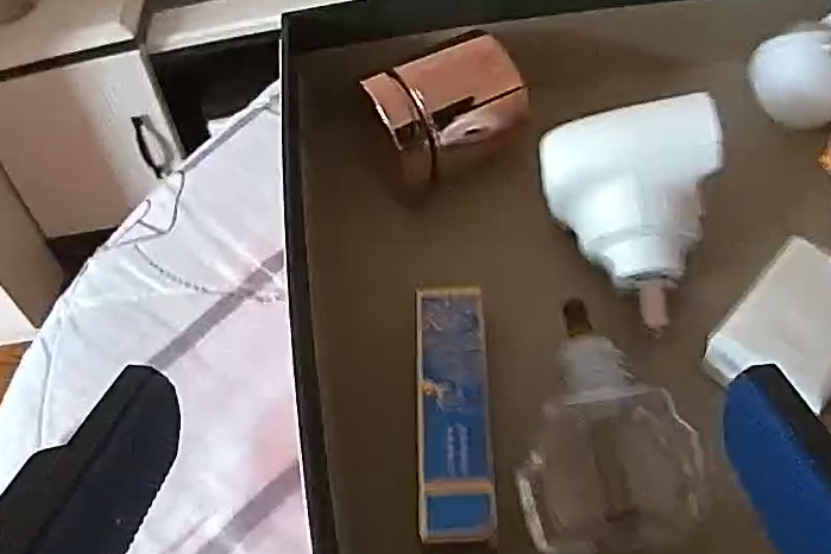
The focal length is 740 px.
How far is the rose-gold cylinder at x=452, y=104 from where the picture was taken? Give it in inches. Maybe 9.5in.
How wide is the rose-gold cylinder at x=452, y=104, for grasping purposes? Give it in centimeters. I'd say 5.0cm.
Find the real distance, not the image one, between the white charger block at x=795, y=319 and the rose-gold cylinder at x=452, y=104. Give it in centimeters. Roughly 12.9cm.
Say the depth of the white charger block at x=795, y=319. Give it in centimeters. About 19.5cm.
